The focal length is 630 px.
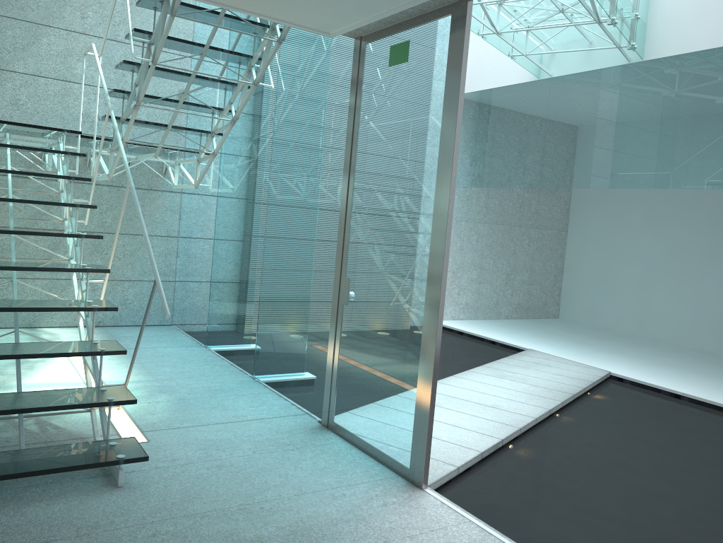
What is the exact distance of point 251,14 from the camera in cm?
286

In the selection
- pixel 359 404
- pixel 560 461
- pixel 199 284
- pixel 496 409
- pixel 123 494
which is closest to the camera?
pixel 123 494

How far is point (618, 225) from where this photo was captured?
7975 millimetres

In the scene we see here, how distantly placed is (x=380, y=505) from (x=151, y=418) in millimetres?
1379

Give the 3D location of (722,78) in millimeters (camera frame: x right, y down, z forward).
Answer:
(2719, -1290, 4711)

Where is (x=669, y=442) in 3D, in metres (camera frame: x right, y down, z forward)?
(1.85, 1.16, 3.75)

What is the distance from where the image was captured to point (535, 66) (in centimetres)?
605

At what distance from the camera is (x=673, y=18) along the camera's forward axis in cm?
506

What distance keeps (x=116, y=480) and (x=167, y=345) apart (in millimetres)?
2549

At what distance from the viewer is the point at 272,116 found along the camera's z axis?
409cm

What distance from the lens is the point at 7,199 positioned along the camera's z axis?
11.0 ft

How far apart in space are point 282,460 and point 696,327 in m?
5.95

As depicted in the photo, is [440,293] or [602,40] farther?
[602,40]

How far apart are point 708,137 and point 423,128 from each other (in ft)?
10.3

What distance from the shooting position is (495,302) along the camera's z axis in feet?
26.2

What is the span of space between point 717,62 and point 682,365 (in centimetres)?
281

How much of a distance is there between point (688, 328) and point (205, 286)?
17.9 ft

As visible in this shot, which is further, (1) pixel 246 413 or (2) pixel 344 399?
(1) pixel 246 413

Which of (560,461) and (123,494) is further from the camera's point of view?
(560,461)

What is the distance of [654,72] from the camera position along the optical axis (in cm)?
518

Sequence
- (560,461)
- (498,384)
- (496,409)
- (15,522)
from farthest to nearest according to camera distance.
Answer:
(498,384) > (496,409) > (560,461) > (15,522)

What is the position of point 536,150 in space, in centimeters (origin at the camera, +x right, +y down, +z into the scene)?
(173, -98, 619)

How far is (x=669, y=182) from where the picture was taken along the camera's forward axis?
16.5 feet
